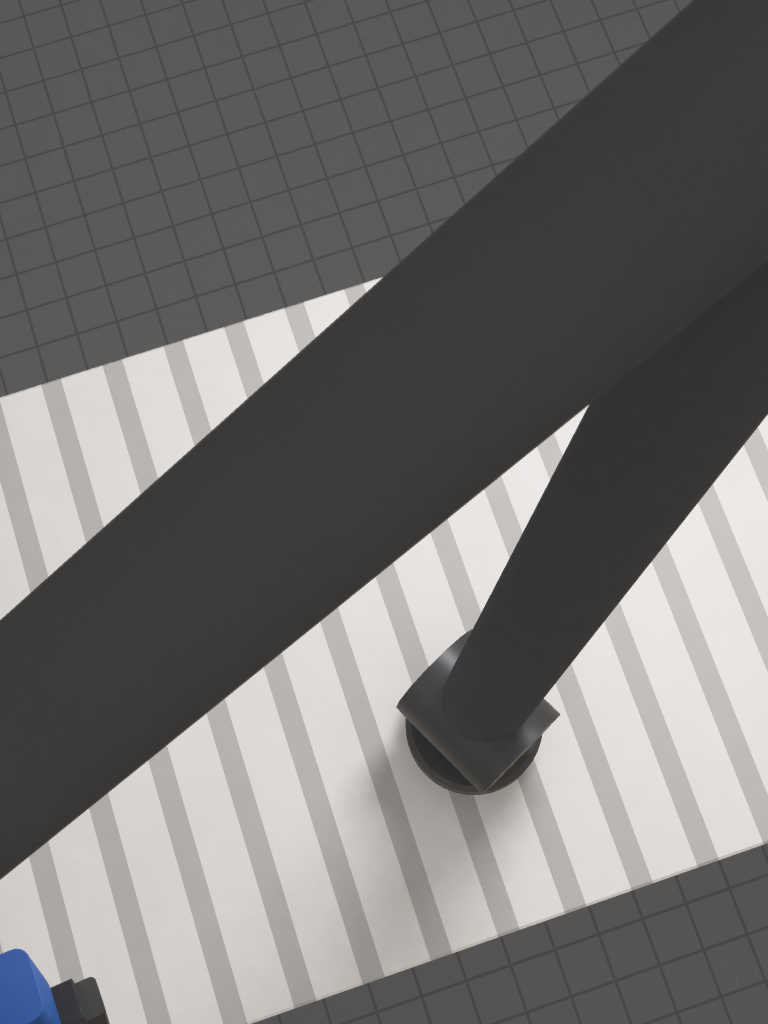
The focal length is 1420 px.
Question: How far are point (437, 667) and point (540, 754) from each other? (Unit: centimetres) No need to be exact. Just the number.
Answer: 16

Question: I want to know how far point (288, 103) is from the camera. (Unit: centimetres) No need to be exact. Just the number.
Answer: 210

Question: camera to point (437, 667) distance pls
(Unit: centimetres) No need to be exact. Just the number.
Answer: 93

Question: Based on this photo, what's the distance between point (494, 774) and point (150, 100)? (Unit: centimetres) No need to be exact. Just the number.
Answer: 148

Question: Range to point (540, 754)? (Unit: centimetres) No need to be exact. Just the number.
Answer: 105

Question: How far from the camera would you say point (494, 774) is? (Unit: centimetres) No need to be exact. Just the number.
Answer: 92

